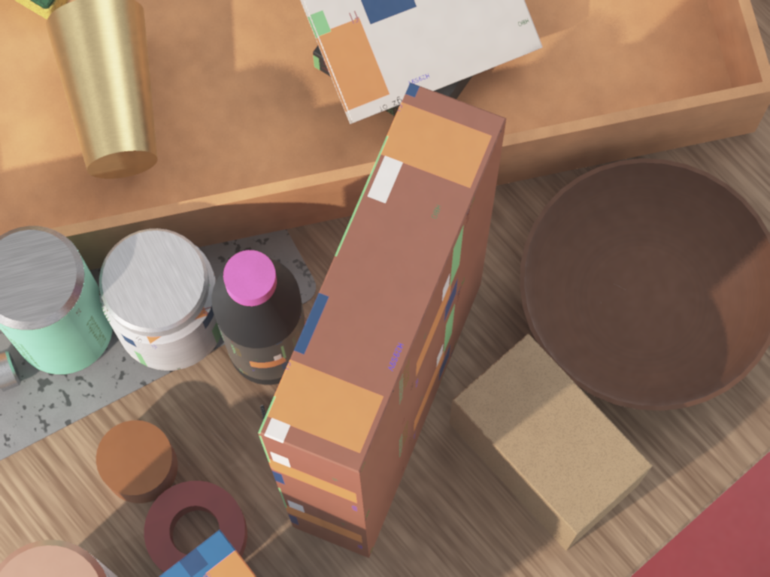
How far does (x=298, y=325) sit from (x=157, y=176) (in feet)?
0.617

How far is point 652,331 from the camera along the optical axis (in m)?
1.195

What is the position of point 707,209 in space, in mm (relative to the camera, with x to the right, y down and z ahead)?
(215, -52, 1199)

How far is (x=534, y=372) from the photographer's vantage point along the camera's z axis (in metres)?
1.118

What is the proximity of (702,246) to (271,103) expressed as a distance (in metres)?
0.311

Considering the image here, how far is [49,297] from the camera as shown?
42.53 inches

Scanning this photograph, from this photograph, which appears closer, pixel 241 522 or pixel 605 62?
pixel 241 522

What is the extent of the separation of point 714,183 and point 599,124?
0.090m

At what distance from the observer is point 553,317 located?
118.7 centimetres

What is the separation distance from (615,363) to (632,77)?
8.09 inches

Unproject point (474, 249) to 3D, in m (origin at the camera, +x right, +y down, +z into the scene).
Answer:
(0.051, -0.023, 1.037)

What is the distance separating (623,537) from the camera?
3.808ft

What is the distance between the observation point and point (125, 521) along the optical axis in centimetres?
116.6

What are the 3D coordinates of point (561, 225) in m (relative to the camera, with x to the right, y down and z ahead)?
(0.117, -0.042, 1.196)

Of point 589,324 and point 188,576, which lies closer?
point 188,576

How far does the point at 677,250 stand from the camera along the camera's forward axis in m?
1.210

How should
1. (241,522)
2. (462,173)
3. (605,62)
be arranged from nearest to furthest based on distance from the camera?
(462,173)
(241,522)
(605,62)

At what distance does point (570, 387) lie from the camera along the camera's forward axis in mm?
1115

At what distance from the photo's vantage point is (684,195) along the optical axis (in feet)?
3.939

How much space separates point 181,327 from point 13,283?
4.18 inches

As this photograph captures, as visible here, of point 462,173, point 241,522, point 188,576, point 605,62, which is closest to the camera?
point 462,173

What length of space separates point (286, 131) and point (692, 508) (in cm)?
37.4
